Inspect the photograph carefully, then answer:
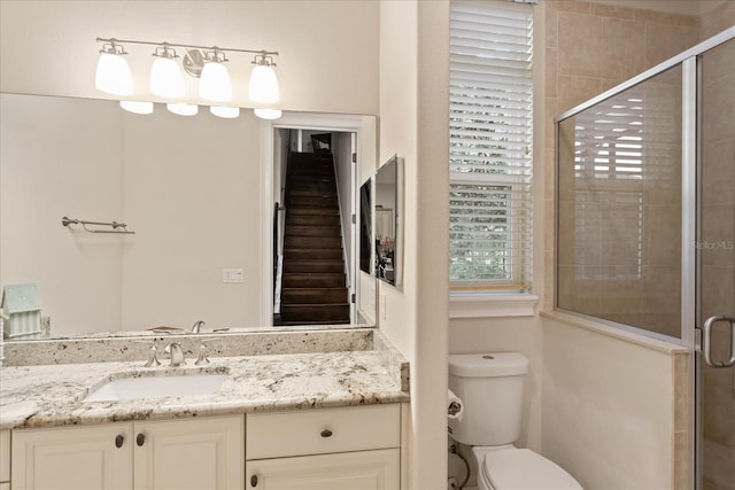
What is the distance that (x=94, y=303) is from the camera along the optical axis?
67.2 inches

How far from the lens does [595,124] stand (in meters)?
2.05

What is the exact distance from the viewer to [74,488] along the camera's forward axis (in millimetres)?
1223

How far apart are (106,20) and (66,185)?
27.9 inches

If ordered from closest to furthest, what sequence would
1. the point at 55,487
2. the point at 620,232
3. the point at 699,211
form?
the point at 55,487 → the point at 699,211 → the point at 620,232

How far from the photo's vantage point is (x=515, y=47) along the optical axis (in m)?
2.27

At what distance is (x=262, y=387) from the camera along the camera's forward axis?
1.42 meters

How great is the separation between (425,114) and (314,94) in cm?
77

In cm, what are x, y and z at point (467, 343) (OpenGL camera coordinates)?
(52, -51, -217)

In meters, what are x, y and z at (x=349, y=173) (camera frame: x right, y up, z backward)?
(-0.08, 0.33, -1.95)

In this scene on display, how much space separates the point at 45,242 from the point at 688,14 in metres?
3.41

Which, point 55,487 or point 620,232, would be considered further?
point 620,232

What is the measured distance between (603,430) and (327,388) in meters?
1.31

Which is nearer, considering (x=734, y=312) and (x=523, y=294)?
(x=734, y=312)

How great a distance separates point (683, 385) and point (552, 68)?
1616 millimetres

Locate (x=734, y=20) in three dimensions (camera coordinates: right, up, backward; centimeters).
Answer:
(191, 117, -219)

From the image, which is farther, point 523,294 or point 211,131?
point 523,294

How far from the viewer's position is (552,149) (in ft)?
7.38

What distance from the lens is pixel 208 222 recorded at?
70.1 inches

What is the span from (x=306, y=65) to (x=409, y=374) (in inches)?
54.9

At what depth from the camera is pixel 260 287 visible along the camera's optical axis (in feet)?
6.03

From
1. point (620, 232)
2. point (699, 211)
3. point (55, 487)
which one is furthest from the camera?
point (620, 232)

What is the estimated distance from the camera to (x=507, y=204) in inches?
89.4
